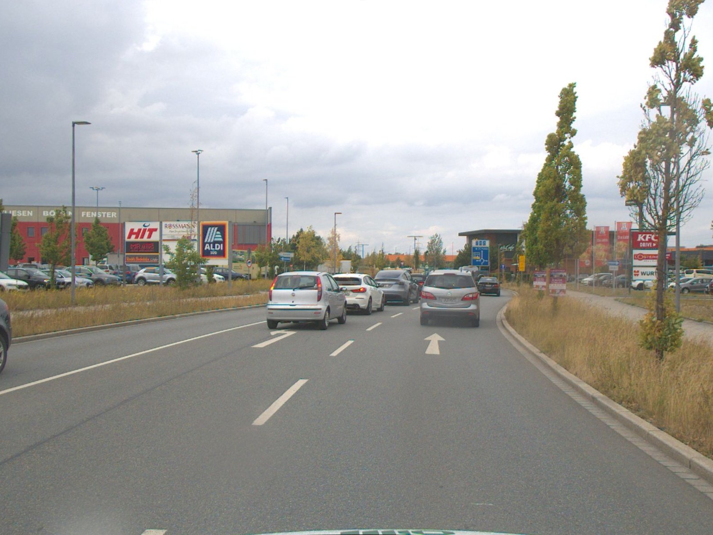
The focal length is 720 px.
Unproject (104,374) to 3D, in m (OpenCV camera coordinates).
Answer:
(-3.71, 1.50, 10.60)

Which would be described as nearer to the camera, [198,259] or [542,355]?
[542,355]

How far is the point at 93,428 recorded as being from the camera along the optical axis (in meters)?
6.81

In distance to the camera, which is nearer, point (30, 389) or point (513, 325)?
point (30, 389)

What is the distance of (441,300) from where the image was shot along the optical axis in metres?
20.5

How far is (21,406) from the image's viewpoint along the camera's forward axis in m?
8.02

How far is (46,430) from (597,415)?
568 centimetres

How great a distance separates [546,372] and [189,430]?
656 centimetres

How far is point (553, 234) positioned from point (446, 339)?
7.67 m

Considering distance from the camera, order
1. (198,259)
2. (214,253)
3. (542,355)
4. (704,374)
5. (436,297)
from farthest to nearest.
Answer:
(214,253)
(198,259)
(436,297)
(542,355)
(704,374)

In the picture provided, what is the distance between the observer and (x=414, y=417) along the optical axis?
7651 mm

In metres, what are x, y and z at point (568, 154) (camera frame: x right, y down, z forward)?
(6.72, -3.40, 22.73)

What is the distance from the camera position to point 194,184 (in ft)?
144

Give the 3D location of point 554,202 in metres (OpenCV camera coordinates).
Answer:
(6.29, -1.97, 22.80)

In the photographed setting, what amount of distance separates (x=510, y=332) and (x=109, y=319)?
11576mm

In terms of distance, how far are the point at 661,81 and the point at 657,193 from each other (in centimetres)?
169

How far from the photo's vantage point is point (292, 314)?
18.6 metres

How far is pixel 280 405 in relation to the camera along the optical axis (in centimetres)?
817

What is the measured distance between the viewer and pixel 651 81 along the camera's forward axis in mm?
10525

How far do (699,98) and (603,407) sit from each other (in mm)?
5087

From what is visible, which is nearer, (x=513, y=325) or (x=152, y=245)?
(x=513, y=325)

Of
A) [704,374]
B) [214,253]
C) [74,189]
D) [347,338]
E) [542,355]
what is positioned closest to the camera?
[704,374]

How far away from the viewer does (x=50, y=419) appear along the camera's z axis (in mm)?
7268
